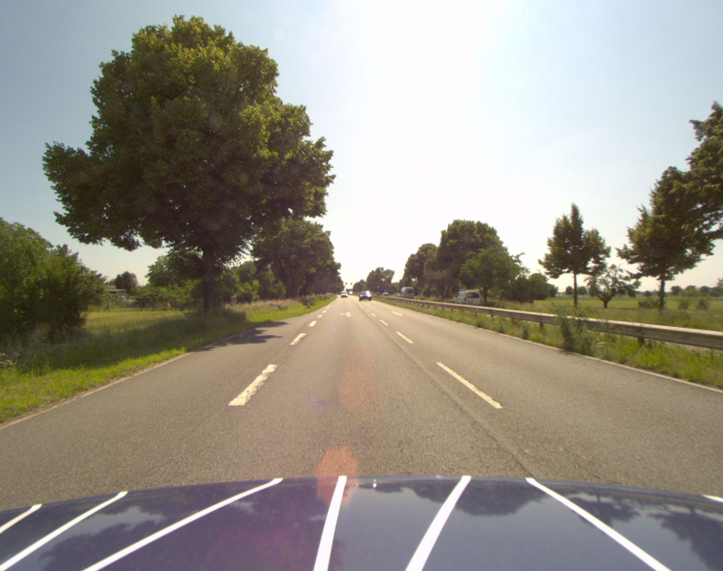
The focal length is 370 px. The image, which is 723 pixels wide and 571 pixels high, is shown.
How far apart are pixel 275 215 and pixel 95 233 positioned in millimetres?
9361

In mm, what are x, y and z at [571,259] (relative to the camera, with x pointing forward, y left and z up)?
(34337, -18897, 2359)

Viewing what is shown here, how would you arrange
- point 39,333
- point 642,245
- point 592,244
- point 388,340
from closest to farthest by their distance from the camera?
1. point 388,340
2. point 39,333
3. point 642,245
4. point 592,244

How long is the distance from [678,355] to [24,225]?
64.3m

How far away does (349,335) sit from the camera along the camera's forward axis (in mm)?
13593

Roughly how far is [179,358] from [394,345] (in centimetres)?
602

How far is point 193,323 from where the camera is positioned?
14955 millimetres

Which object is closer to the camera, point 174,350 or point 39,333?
point 174,350

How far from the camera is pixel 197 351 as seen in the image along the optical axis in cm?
1030

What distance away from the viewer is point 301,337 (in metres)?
13.5

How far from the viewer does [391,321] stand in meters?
19.5

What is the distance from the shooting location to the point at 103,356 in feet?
30.4

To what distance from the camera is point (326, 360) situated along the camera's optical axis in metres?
8.87

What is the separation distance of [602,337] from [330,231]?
132 ft

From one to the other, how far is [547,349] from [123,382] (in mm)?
10072

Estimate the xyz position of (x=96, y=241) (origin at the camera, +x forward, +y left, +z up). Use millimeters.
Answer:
(14739, 11076, 1842)

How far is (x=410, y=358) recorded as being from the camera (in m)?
8.86

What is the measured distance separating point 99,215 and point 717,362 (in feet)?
64.0

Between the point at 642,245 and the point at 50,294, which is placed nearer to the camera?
the point at 50,294

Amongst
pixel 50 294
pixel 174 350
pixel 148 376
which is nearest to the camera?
pixel 148 376

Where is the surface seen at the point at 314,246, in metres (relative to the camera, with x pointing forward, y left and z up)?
(45.16, 5.91, 4.77)

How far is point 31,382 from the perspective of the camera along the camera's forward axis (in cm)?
694

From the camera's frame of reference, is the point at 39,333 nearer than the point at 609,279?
Yes
